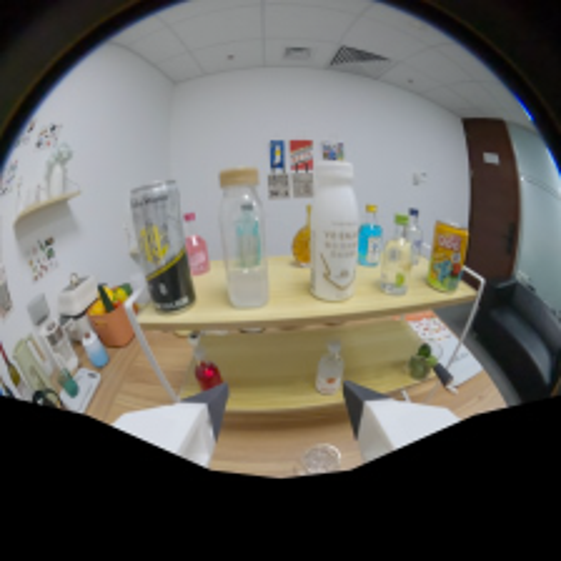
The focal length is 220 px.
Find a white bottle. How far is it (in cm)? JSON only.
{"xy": [334, 231], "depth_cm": 20.7}
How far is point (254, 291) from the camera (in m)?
0.23
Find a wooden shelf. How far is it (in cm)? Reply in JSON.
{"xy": [281, 309], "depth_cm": 23.2}
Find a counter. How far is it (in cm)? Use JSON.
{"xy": [138, 364], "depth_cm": 55.5}
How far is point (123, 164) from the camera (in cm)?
98.0
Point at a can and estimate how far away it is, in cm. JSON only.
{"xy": [161, 246], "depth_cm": 19.4}
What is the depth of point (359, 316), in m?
0.22
